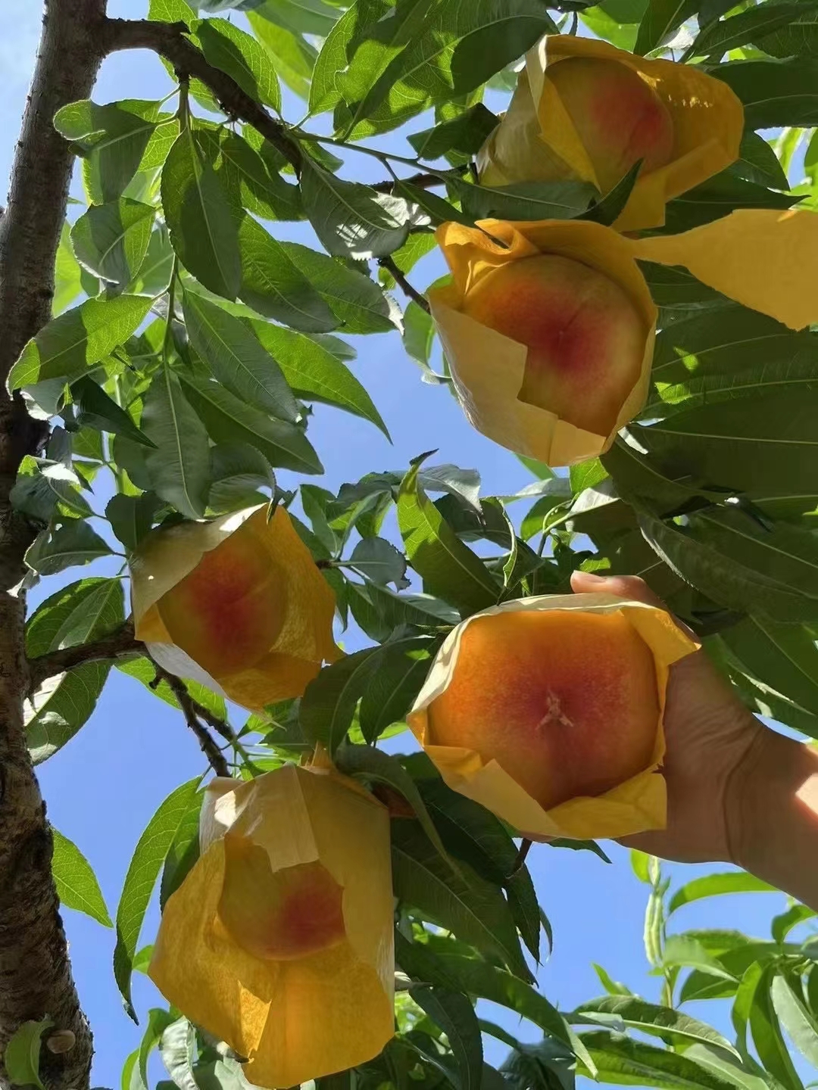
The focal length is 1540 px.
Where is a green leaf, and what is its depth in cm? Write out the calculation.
Location: (146, 881)
Endpoints: (129, 1016), (188, 780)
Size in pixels = sqrt((188 - 129)^2 + (1016 - 780)^2) = 243 px
Real size ≈ 10.4 cm
Depth = focal length * real size / size in pixels = 1540 * 10.4 / 243 = 65.9 cm
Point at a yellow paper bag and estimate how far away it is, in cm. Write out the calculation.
Location: (485, 767)
Endpoints: (431, 758), (697, 646)
Size in pixels = sqrt((697 - 431)^2 + (758 - 646)^2) = 289 px
Real size ≈ 8.6 cm
Depth = focal length * real size / size in pixels = 1540 * 8.6 / 289 = 45.8 cm
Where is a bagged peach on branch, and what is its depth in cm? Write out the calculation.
Location: (555, 714)
Endpoints: (407, 720), (662, 710)
Size in pixels = sqrt((662 - 407)^2 + (720 - 710)^2) = 255 px
Real size ≈ 7.9 cm
Depth = focal length * real size / size in pixels = 1540 * 7.9 / 255 = 47.7 cm
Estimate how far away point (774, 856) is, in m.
0.568
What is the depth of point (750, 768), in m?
0.572
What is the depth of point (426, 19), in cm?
55.1
